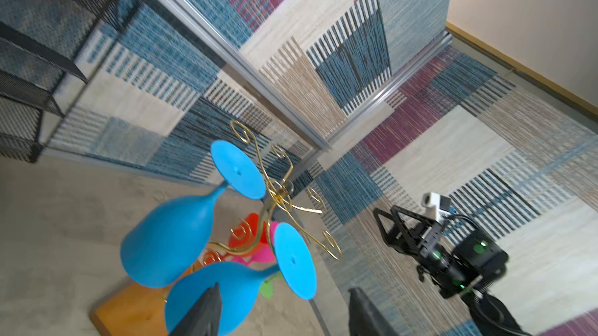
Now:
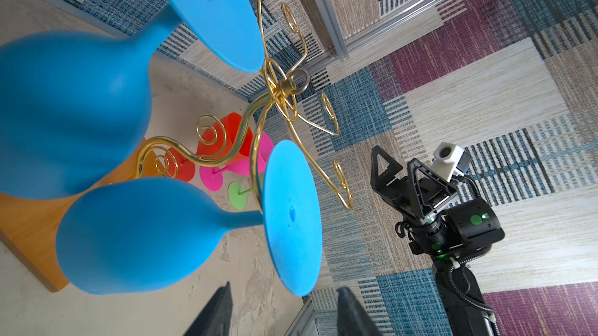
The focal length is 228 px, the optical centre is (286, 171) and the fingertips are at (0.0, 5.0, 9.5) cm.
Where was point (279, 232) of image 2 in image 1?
[287, 269]
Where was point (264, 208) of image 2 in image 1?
[277, 259]
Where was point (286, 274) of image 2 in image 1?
[296, 289]
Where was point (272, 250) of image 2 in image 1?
[288, 283]
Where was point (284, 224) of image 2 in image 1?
[289, 265]
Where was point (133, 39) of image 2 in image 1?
[208, 194]
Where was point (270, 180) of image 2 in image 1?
[278, 243]
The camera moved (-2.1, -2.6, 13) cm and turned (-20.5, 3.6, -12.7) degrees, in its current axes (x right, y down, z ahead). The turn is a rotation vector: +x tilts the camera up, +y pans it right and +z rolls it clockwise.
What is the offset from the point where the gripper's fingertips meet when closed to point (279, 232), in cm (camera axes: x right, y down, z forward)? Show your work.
In image 1: (287, 269)
Lens distortion: small, but non-square pixels can throw off triangulation
Depth: about 9.8 cm
Right of the camera = (x - centre x) * depth / focal length = (279 - 286) * 9.8 / 228 = -0.3 cm
Down from the camera = (y - centre y) * depth / focal length = (232 - 171) * 9.8 / 228 = 2.6 cm
From the fingertips = (right, down, depth) - fingertips = (-0.3, 2.6, 9.8) - (0.0, 5.0, 9.5) = (-0.3, -2.4, 0.3) cm
Would closing now pinch that exact spot? no
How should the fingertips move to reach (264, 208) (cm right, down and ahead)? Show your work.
In image 1: (277, 259)
Lens distortion: small, but non-square pixels can throw off triangulation
Depth: about 9.4 cm
Right of the camera = (x - centre x) * depth / focal length = (264 - 286) * 9.4 / 228 = -0.9 cm
Down from the camera = (y - centre y) * depth / focal length = (208 - 171) * 9.4 / 228 = 1.5 cm
From the fingertips = (right, down, depth) - fingertips = (-0.9, 1.5, 9.4) - (0.0, 5.0, 9.5) = (-0.9, -3.5, -0.1) cm
Would closing now pinch that exact spot? no
